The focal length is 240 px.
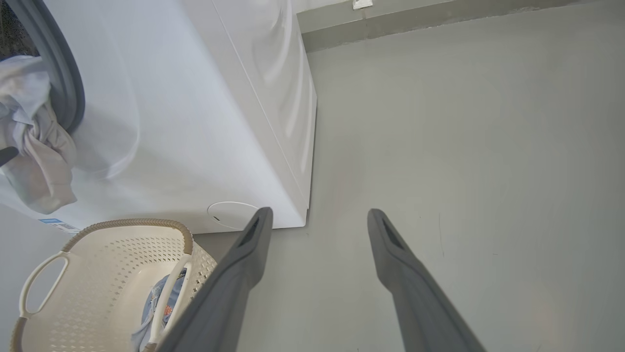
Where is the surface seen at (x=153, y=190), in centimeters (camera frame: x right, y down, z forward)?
(-24.5, 2.4, 36.5)

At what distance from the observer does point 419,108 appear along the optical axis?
57.6 centimetres

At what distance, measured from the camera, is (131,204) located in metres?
0.41

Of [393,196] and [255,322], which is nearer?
[255,322]

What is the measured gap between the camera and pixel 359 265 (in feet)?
1.28

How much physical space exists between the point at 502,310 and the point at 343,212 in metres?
0.27

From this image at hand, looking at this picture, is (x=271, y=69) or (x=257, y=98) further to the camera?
(x=271, y=69)

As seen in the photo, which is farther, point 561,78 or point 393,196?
point 561,78

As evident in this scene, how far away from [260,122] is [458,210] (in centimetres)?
35.1

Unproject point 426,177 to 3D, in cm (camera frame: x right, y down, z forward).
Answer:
(21.8, 0.5, 45.7)

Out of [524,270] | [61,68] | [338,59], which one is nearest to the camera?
[61,68]

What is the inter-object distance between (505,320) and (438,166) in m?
0.26

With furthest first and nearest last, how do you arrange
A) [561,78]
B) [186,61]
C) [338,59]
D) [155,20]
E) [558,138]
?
[338,59]
[561,78]
[558,138]
[186,61]
[155,20]

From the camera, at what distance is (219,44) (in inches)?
8.46

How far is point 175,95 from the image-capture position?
8.88 inches

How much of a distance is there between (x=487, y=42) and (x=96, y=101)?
896mm

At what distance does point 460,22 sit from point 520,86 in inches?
14.70

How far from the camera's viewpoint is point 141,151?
0.29 metres

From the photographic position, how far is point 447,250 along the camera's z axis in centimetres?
36.9

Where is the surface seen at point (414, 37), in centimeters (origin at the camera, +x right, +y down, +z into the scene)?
(33.6, -45.0, 77.6)

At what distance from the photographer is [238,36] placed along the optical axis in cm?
24.8

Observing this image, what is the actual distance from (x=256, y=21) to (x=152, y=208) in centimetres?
34.8

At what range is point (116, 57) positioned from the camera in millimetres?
203
